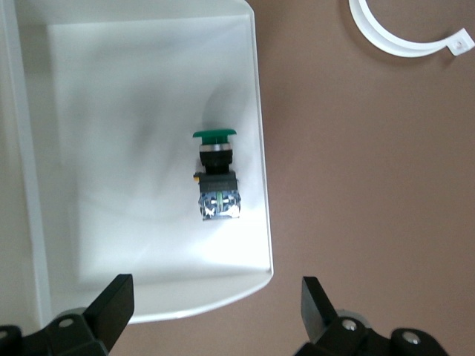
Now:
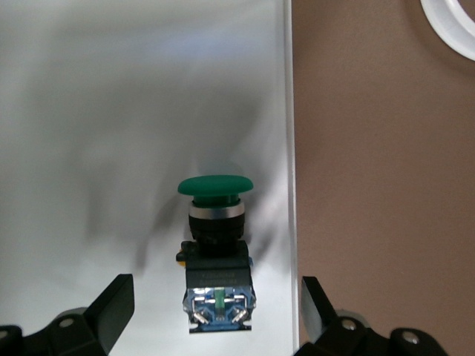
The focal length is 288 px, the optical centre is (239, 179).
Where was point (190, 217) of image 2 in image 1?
[200, 152]
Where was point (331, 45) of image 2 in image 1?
[287, 42]
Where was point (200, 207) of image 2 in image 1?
[206, 144]
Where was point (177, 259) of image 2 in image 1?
[194, 176]
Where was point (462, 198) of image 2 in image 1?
[388, 145]
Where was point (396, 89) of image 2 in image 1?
[336, 70]
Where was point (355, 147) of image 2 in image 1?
[310, 113]
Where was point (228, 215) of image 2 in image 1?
[223, 149]
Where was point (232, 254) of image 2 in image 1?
[226, 172]
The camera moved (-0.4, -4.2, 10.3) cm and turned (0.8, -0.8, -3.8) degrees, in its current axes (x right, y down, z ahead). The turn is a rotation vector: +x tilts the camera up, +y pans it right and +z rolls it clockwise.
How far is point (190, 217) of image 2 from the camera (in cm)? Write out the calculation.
Same point in image 1: (200, 152)
Lens distortion: small
With the camera's turn undone = (200, 152) rotated by (-0.8, 0.8, 3.8) degrees = (206, 154)
Parallax in y = 154 - 217 = -63 px
Pixels from centre = 154 - 179 = -25 px
Depth = (focal length * move down - pixels from centre * move ahead) / parallax = (288 * (-4.2) - (-25) * 10.3) / (-63) = (-1209.6 - (-257.5)) / (-63) = -952.1 / (-63) = 15.1 cm
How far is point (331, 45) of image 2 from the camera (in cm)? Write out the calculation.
Same point in image 1: (287, 42)
Lens distortion: small
With the camera's turn undone = (287, 42) rotated by (-0.8, 0.8, 3.8) degrees = (300, 50)
Parallax in x = 300 - 331 = -31 px
Pixels from centre = 300 - 239 = 61 px
Depth = (focal length * move right - pixels from centre * move ahead) / parallax = (288 * (-0.4) - 61 * 10.3) / (-31) = (-115.2 - 628.3) / (-31) = -743.5 / (-31) = 24.0 cm
